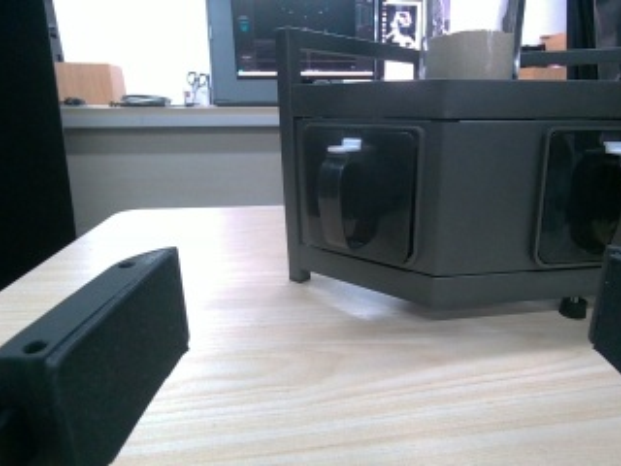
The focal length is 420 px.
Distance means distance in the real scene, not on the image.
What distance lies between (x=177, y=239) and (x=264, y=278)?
0.126 meters

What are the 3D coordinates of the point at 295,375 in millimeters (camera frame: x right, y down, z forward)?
(-6, 61, 180)

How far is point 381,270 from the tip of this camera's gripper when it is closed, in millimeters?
114

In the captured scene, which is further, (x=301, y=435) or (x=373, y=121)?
(x=373, y=121)

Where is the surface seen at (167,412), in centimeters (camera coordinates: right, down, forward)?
(-5.3, 6.7, 16.1)

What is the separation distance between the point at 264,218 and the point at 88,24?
166.95 inches

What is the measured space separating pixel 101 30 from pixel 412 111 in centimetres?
441.0

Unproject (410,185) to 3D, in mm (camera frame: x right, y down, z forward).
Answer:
(48, -22, 196)

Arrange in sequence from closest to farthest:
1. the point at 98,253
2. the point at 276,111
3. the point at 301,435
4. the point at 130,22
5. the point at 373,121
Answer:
the point at 301,435, the point at 373,121, the point at 98,253, the point at 276,111, the point at 130,22

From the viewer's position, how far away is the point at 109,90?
3818 millimetres

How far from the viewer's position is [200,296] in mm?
267

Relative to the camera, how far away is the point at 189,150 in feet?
5.120

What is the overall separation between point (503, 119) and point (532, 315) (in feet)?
0.367

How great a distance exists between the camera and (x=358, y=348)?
0.653 ft

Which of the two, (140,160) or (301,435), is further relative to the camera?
(140,160)

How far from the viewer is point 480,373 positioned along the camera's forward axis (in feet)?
0.575

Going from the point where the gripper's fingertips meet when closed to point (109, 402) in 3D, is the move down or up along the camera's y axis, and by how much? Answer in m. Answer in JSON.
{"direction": "down", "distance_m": 0.021}

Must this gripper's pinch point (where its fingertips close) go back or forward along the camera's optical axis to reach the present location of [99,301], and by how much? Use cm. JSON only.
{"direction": "back", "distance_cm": 3.8}

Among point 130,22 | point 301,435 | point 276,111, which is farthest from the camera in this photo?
point 130,22

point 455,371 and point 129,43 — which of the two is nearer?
point 455,371

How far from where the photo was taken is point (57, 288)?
0.287 metres

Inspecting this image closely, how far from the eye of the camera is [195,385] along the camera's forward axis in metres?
0.176

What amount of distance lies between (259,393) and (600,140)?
0.198 metres

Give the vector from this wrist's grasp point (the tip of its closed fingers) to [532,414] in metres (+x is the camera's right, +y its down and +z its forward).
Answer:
(0.063, 0.061, 0.038)

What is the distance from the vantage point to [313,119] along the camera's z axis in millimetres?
231

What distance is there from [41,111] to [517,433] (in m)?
1.397

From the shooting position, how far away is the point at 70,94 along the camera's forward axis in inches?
148.74
